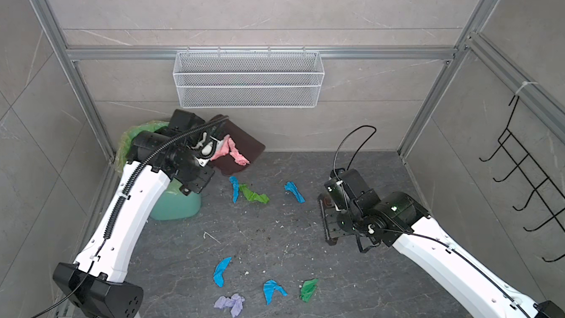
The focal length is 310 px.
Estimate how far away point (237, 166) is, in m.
0.781
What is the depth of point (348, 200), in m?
0.569
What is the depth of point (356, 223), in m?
0.570
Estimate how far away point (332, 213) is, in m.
0.676
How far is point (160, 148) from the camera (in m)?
0.478
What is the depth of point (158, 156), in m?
0.487
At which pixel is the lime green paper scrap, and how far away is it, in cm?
(261, 197), 106.9 cm
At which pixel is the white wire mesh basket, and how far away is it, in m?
(201, 80), 0.913 m
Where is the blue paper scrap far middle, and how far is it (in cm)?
(290, 186), 110.7 cm
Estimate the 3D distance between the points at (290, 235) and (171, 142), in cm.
62.6
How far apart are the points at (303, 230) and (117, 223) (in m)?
0.682
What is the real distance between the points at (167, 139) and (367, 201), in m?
0.370
